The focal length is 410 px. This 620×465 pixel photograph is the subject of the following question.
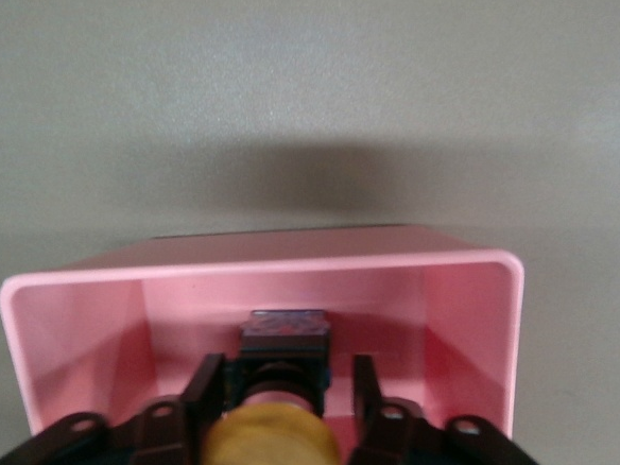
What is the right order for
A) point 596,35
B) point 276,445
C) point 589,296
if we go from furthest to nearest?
point 589,296 → point 596,35 → point 276,445

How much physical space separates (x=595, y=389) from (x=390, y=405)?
148mm

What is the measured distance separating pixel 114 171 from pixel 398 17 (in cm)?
13.4

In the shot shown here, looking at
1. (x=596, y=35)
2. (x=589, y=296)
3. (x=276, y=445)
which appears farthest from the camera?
(x=589, y=296)

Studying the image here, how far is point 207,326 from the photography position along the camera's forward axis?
18.8 cm

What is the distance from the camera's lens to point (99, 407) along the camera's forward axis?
0.147m

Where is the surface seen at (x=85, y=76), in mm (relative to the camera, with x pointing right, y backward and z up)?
(-91, -166, 63)

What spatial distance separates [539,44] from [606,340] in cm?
14.2

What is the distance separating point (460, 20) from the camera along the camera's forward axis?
6.41 inches

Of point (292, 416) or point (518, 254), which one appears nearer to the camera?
point (292, 416)

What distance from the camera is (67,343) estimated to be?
0.132m

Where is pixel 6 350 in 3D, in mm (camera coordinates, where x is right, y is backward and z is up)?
(-140, -192, -55)

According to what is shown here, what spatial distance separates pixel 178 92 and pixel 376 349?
0.469 feet

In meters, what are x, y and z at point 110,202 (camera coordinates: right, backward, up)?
(-0.086, -0.178, 0.013)

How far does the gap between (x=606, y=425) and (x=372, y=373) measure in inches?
6.02

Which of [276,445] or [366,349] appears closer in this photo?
[276,445]

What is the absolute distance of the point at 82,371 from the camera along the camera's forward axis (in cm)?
13.9

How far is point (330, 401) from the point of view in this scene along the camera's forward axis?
199 mm

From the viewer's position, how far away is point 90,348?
0.144m

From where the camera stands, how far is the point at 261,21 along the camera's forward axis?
163mm

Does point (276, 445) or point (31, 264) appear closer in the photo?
point (276, 445)

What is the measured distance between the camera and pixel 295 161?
17.5 centimetres

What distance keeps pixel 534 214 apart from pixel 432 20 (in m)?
0.095
